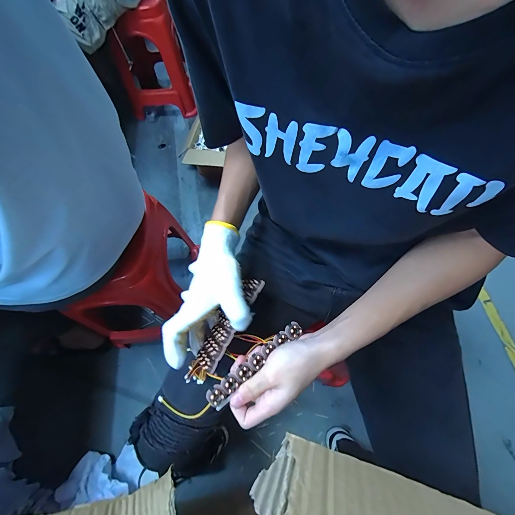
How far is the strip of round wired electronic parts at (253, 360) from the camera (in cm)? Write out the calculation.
Endpoints: (208, 403), (297, 322)
True span ≈ 13.9 cm
Span in pixels = √((297 - 208)² + (403 - 322)²) = 120 px
Focal length ≈ 260 px
Distance = focal length × true span / span in pixels = 260 × 13.9 / 120 = 30.1 cm
